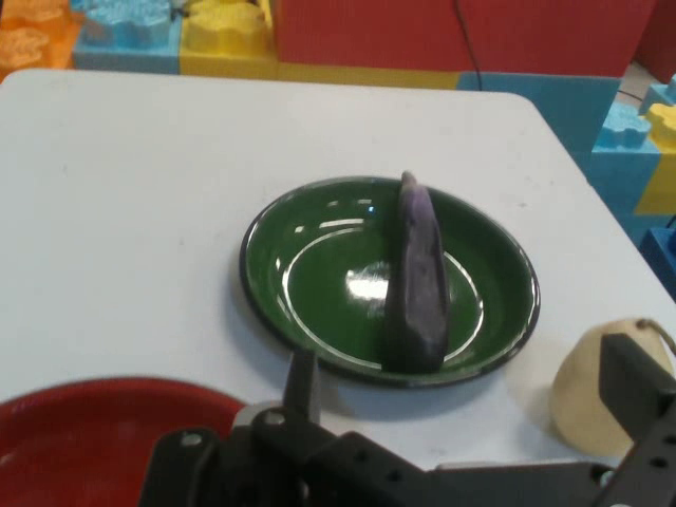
Estimate the real-world distance between the green plate at x=296, y=254 and the red plate at x=96, y=433. Give it in mm.
=> 207
I'm checking: the eggplant at x=418, y=275 further than 800 millimetres from the camera?
=> no
depth of the green plate at x=296, y=254
Give it in mm.
=> 511
